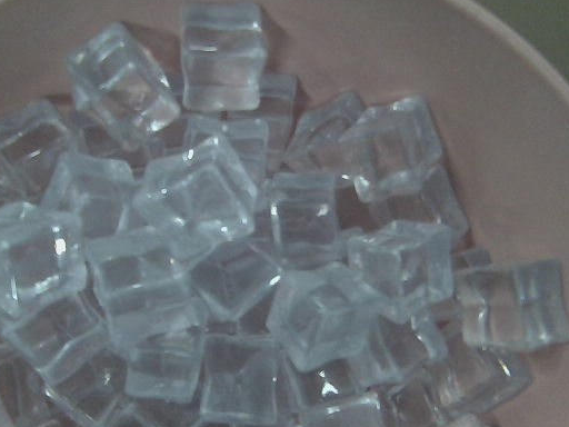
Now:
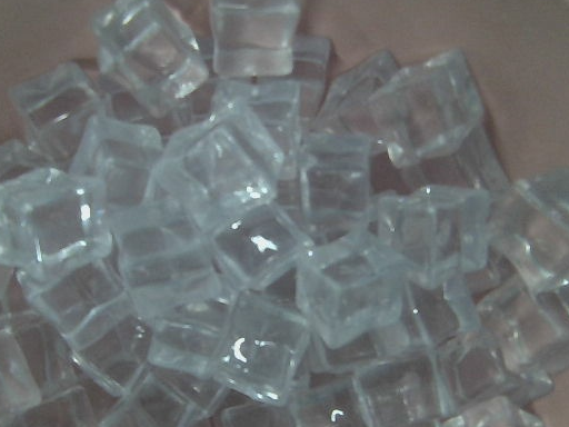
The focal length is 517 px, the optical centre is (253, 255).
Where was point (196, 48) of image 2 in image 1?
[166, 85]
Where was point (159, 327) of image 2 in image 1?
[135, 357]
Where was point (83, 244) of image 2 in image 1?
[58, 278]
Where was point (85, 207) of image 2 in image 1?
[60, 241]
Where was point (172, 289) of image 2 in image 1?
[148, 321]
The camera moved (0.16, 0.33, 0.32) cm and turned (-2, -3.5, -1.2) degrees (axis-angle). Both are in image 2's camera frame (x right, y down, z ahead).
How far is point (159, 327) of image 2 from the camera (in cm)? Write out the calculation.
In image 1: (135, 357)
Lens distortion: small
Without the rotation = (135, 357) rotated by (2, 3.5, 1.2) degrees = (167, 335)
Parallax in x = 167 - 159 = 8 px, too small to triangulate
Depth ≈ 14.3 cm
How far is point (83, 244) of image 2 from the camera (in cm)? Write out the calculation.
In image 1: (58, 278)
Lens distortion: small
Without the rotation = (58, 278) rotated by (2, 3.5, 1.2) degrees = (93, 256)
Parallax in y = 256 - 244 = 12 px
Pixels from centre = 256 - 255 = 1 px
Depth = (focal length * move down - pixels from centre * move ahead) / parallax = (517 * 0.33 - 1 * 0.32) / 12 = (170.61 - 0.32) / 12 = 170.29 / 12 = 14.2 cm
